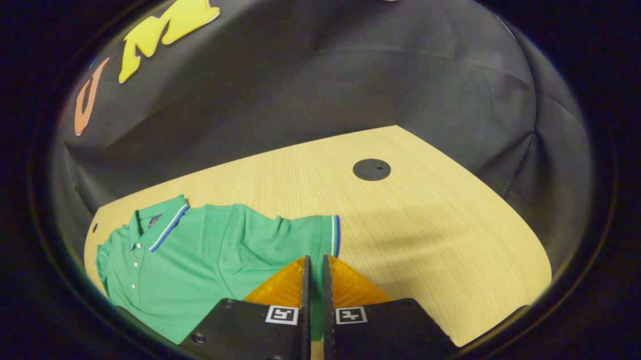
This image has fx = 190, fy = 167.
From the lens, the round black grommet at 371,169 is about 0.277 metres away.
From the look of it, the spot at pixel 365,252 is 0.164 metres from the camera.
Looking through the camera, the sleeve at 317,235 is about 0.180 metres away.
The camera is separated from the spot at pixel 258,151 by 0.381 metres.
Seen from the camera, the spot at pixel 198,73 lies at a depth of 0.219 metres.
The actual distance between the round black grommet at 371,169 and the sleeve at 317,235 is close to 0.154 metres.
A straight line from the spot at pixel 258,151 to the spot at pixel 445,259 would be 0.399 metres long.
